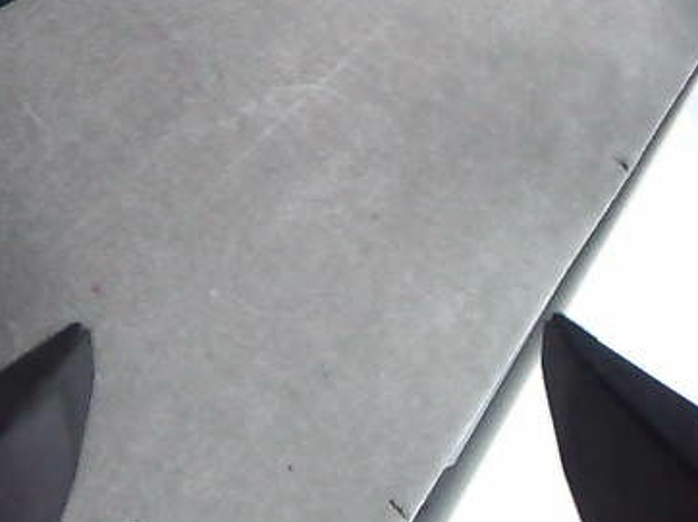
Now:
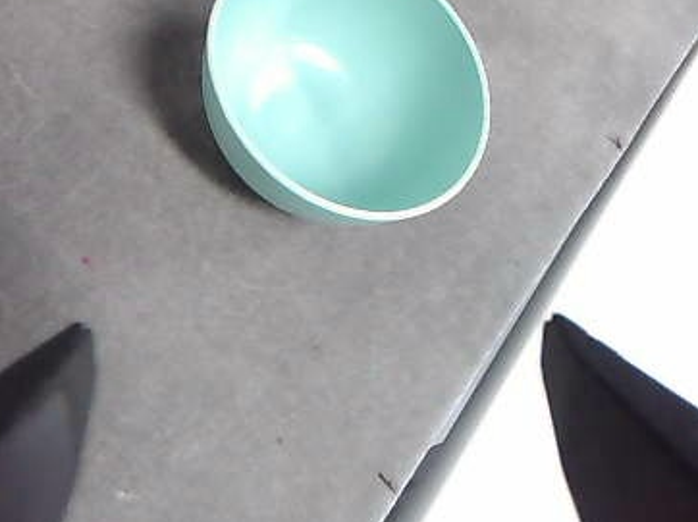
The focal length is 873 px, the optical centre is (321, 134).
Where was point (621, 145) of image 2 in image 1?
[628, 166]
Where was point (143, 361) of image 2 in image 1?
[154, 389]
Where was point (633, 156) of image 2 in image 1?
[639, 178]
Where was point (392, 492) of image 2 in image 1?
[404, 519]
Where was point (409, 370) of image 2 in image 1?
[419, 395]
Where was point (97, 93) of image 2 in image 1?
[106, 122]
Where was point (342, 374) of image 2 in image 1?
[352, 400]
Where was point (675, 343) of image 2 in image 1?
[686, 364]
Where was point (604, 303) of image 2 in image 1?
[613, 325]
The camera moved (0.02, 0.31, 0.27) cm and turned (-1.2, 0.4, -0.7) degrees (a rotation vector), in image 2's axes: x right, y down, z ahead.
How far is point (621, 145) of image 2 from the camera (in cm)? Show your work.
In image 1: (628, 166)
Lens distortion: small
Without the rotation = (628, 166) rotated by (1.2, -0.4, 0.7) degrees = (621, 151)
Disparity in y = 151 − 145 = 6 px, too small to triangulate
Estimated depth ≈ 45.8 cm
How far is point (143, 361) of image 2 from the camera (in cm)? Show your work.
In image 1: (154, 389)
Lens distortion: small
Without the rotation = (154, 389) rotated by (1.2, -0.4, 0.7) degrees = (146, 368)
Disparity in y = 368 − 361 = 7 px, too small to triangulate
Estimated depth ≈ 31.5 cm
